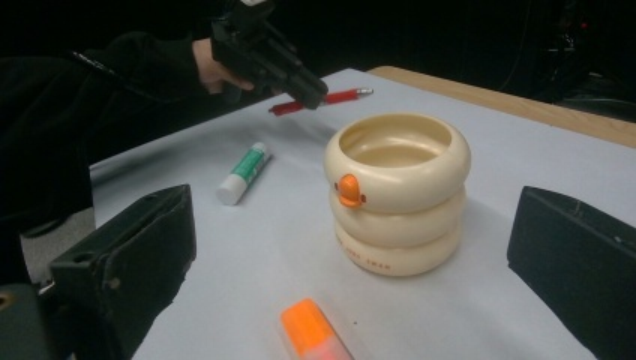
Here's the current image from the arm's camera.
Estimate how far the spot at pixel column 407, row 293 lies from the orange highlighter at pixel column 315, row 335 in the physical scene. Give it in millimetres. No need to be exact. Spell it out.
Seventy-seven millimetres.
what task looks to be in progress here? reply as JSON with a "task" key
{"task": "picking up stationery from the table, possibly to put it in the holder"}
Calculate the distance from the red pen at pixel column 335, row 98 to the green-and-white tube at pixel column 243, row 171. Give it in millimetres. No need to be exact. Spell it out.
One hundred thirty millimetres.
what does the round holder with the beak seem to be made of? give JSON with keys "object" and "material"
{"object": "round holder with beak", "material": "glossy hard material, probably plastic or ceramic"}
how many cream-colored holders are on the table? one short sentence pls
There is one cream-colored holder on the table.
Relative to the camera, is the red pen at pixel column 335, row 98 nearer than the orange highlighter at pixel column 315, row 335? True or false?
False.
